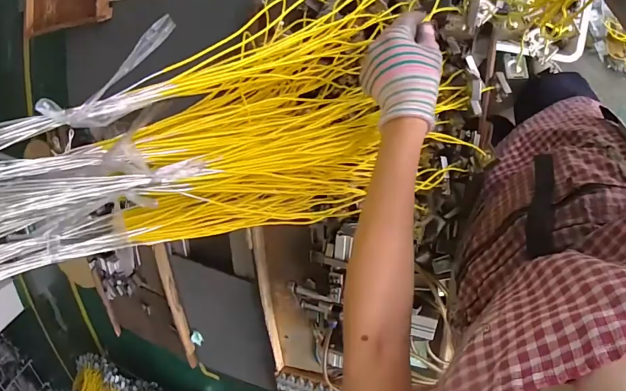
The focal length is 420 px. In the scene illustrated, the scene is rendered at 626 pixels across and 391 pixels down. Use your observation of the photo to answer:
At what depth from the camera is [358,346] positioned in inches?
13.74

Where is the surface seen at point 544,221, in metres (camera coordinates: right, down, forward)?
(0.232, 0.026, 0.378)

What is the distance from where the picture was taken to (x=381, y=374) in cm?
32.8

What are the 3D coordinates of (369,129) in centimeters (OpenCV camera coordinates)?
(6.1, -7.3, 46.2)

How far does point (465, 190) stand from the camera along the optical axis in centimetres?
62.2

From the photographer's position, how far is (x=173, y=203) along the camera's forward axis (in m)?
0.427

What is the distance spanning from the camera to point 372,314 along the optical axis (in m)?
0.359

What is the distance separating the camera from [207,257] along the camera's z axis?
1009mm

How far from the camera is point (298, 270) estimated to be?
2.734 feet

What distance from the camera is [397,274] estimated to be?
14.93 inches

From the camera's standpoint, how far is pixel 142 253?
1140mm
